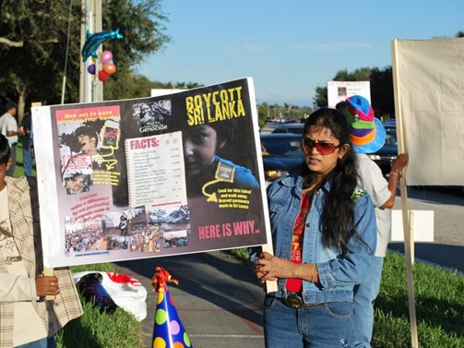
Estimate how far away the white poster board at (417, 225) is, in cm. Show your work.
Edges: (391, 225), (434, 225)
Physical size ≈ 39.2 cm
Size in the image = 434 − 391 = 43 px
Focal length ≈ 800 px
Depth = focal length × physical size ÷ size in the image = 800 × 39.2 ÷ 43 = 729.3 cm
